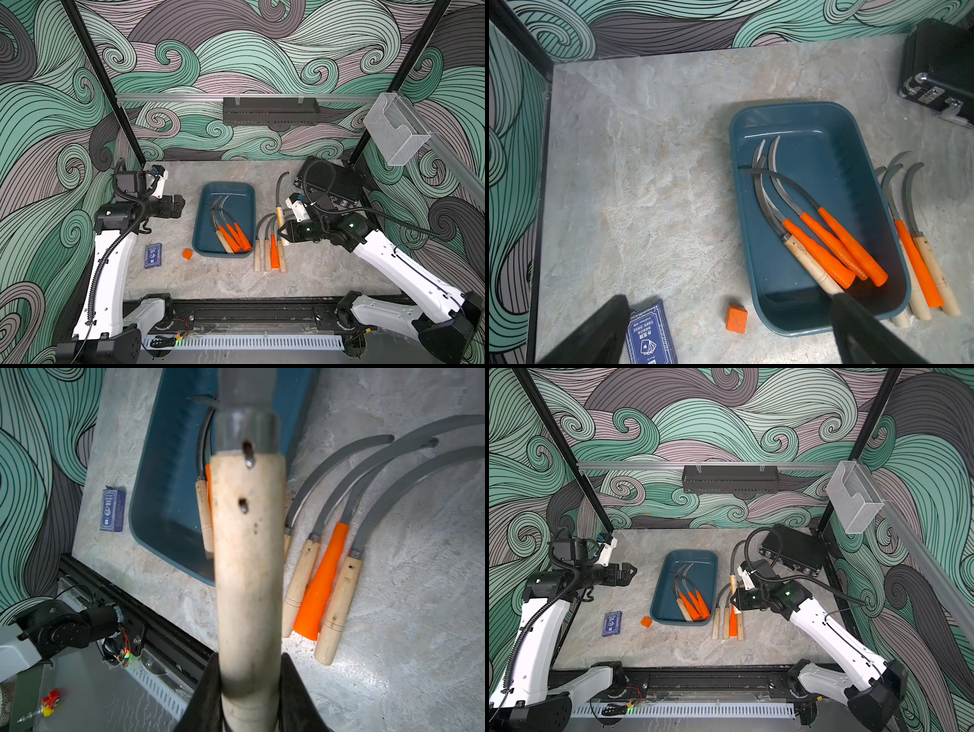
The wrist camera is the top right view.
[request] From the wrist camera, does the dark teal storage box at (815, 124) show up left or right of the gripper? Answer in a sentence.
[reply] In this image, the dark teal storage box at (815, 124) sits on the gripper's right.
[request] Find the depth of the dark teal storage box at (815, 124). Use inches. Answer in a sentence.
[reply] The dark teal storage box at (815, 124) appears at a camera distance of 17.4 in.
